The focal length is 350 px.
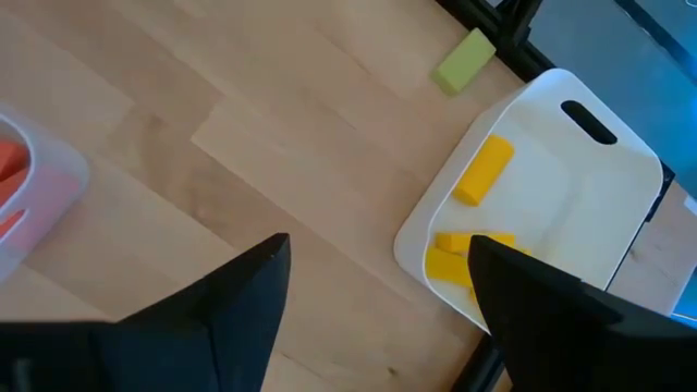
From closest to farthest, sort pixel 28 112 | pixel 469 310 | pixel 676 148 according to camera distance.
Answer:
1. pixel 28 112
2. pixel 469 310
3. pixel 676 148

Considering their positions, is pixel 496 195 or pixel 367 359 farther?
pixel 496 195

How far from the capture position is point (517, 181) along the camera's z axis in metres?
0.34

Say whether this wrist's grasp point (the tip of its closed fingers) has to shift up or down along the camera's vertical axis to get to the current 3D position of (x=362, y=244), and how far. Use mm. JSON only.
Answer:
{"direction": "down", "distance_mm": 24}

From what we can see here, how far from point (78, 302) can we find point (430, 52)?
1.180 ft

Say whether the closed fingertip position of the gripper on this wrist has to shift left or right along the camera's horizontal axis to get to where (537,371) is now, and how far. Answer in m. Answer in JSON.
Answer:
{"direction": "right", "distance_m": 0.030}

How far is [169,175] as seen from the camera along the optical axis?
276 mm

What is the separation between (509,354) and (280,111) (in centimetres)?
25.8

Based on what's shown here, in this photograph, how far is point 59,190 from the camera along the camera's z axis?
0.748 ft

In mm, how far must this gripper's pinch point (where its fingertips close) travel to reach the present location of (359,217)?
202

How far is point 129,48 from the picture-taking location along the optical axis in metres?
0.27

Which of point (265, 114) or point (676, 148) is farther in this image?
point (676, 148)

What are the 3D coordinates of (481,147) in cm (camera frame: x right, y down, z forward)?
(11.9, -4.3, 31.1)

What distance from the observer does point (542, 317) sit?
7.2 cm

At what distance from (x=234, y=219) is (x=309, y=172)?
73 mm

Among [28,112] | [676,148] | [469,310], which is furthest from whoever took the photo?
[676,148]

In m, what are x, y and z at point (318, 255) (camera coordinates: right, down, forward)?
(-0.025, 0.051, 0.302)

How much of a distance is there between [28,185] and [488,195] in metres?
0.34

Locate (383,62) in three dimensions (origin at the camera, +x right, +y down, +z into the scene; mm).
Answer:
(34, -122, 321)

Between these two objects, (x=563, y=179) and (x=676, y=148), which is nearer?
(x=563, y=179)

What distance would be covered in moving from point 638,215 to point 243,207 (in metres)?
0.33

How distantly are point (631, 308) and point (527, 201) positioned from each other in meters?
0.31

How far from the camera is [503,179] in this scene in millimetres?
341

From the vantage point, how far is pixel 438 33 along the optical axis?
13.18 inches

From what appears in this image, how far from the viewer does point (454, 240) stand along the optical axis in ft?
1.00

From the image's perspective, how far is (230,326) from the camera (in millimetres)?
64

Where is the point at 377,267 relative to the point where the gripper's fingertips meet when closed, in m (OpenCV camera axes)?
(0.016, 0.045, 0.205)
